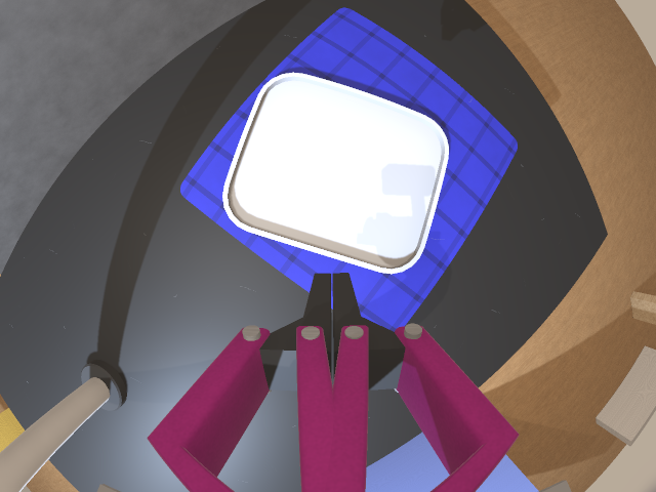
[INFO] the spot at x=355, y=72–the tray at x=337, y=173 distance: 15.0 cm
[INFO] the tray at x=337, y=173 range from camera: 35.0 cm
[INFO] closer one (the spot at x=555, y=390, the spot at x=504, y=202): the spot at x=504, y=202
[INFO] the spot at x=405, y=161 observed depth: 35.5 cm
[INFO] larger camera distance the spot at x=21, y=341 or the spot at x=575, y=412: the spot at x=575, y=412
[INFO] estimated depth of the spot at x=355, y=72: 34.7 cm
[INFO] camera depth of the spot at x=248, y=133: 33.3 cm
